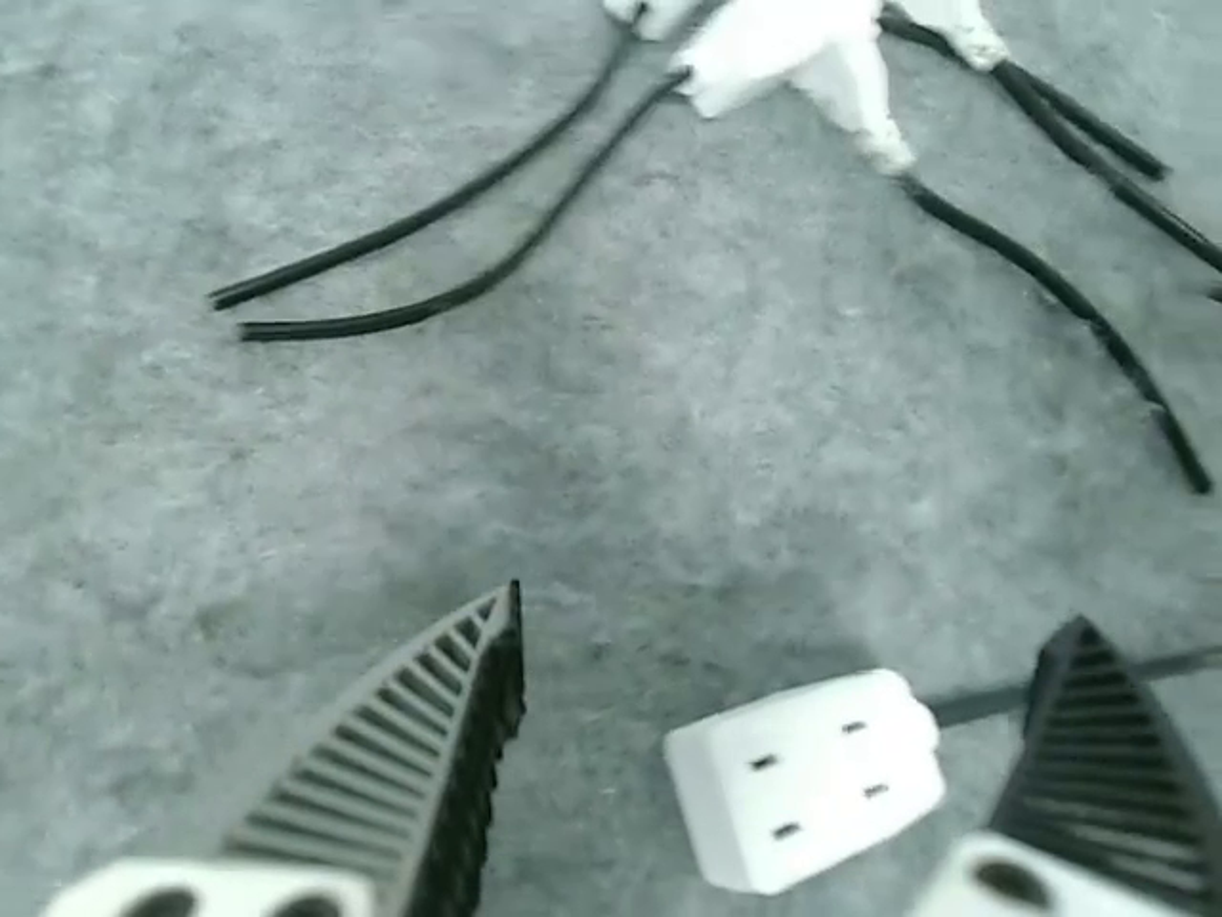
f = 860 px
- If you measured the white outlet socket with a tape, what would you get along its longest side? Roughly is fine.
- 0.05 meters
